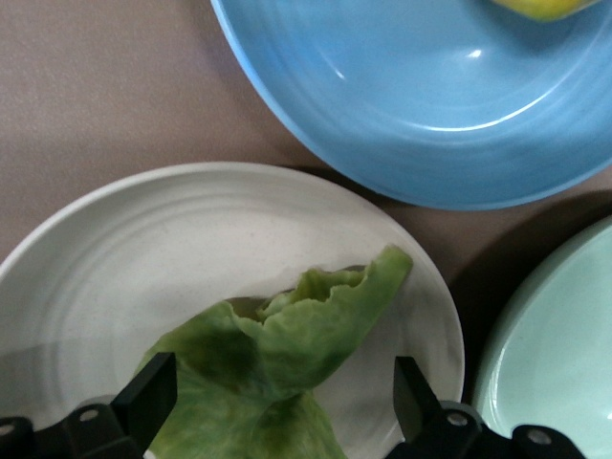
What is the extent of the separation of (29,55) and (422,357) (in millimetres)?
193

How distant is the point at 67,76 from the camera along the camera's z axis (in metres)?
0.133

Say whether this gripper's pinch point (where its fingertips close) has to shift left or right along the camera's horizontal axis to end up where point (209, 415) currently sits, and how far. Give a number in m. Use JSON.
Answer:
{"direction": "left", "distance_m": 0.033}

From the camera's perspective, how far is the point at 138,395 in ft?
0.389

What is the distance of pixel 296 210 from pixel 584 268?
0.467 ft

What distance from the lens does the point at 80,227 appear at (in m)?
0.128

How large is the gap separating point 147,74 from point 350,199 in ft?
0.290

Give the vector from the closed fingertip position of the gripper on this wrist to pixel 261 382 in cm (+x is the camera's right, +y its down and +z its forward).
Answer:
(-0.9, -0.1, -1.2)

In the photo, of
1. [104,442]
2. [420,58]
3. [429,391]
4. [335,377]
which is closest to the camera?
[104,442]

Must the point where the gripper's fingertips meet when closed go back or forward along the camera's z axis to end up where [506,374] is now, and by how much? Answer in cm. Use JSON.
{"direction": "forward", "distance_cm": 1.9}

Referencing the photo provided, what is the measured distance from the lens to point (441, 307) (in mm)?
147

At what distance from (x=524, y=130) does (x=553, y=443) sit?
0.114 meters

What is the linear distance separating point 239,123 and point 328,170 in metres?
0.040

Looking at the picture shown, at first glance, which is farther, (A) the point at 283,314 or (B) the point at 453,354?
(B) the point at 453,354

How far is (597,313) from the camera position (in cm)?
18.7

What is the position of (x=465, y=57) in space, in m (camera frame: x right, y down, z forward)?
(0.061, -0.069, 0.145)

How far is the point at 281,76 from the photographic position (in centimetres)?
12.1

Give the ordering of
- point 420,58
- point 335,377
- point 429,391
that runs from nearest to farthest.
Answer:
point 429,391 < point 420,58 < point 335,377

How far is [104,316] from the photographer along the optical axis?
15.1 cm

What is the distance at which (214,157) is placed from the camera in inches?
5.81

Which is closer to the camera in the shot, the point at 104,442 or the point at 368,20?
the point at 104,442

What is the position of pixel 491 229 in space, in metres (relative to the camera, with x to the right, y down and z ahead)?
(0.085, -0.002, 0.171)

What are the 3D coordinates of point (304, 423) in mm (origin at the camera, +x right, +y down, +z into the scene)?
(-2, 82, 160)

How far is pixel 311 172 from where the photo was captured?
153 mm

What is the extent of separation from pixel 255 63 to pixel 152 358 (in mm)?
114

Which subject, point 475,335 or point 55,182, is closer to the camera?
point 55,182

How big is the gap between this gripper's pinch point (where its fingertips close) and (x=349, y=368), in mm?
30
